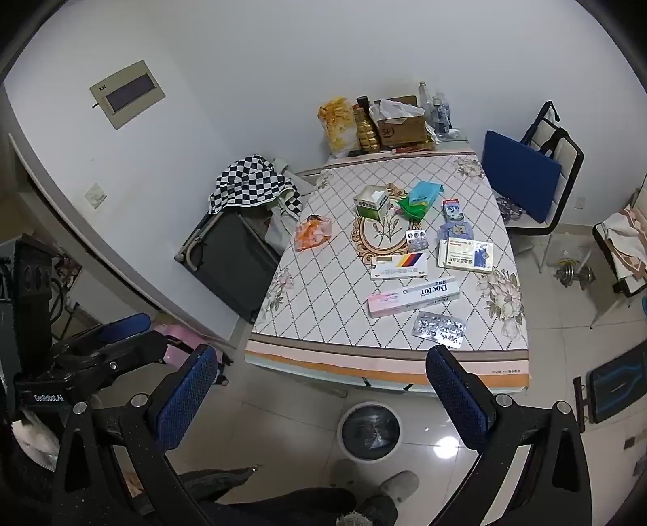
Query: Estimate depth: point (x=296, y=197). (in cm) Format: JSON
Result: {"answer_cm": 135.5}
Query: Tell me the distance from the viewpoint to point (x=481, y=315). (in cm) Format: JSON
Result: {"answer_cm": 46.3}
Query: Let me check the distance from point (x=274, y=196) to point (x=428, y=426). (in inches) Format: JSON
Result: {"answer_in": 55.6}
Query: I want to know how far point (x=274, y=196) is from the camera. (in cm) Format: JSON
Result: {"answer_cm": 131.1}
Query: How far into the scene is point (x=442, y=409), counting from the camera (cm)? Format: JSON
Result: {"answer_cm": 94.0}
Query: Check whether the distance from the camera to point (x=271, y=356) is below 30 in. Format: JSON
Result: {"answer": true}
